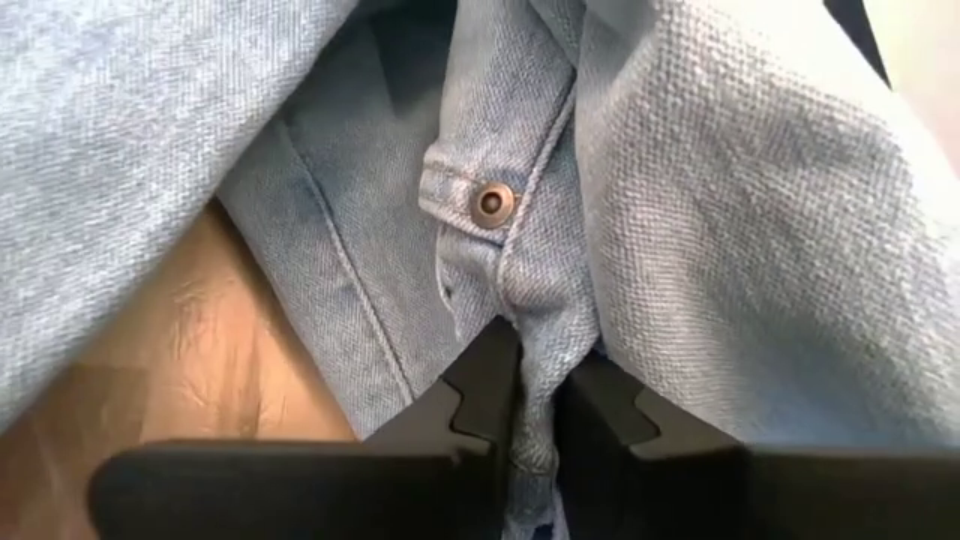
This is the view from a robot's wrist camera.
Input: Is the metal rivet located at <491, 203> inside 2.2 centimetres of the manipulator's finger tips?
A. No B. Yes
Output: A. No
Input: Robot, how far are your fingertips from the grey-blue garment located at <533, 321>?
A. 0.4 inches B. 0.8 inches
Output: B. 0.8 inches
